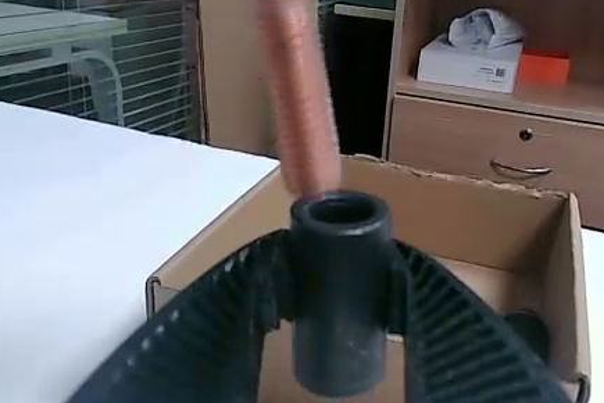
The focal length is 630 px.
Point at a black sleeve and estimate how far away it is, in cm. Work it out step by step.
Position in the image: (340, 292)
Edge pixels: (345, 191), (345, 398)
Span in the image = 398 - 191 = 207 px
True span ≈ 4.1 cm
Distance from the camera = focal length · true span / span in the image = 630 · 4.1 / 207 = 12.5 cm
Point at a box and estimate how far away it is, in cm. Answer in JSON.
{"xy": [486, 209], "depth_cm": 31.4}
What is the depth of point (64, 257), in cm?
31.8
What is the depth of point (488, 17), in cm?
105.3
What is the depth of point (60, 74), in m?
0.914
